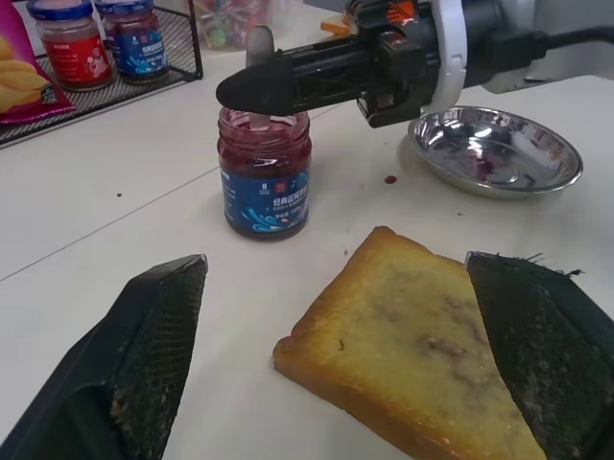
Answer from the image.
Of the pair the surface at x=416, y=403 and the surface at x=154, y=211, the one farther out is the surface at x=154, y=211.
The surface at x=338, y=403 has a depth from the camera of 17 cm.
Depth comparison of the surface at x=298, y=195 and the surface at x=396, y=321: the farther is the surface at x=298, y=195.
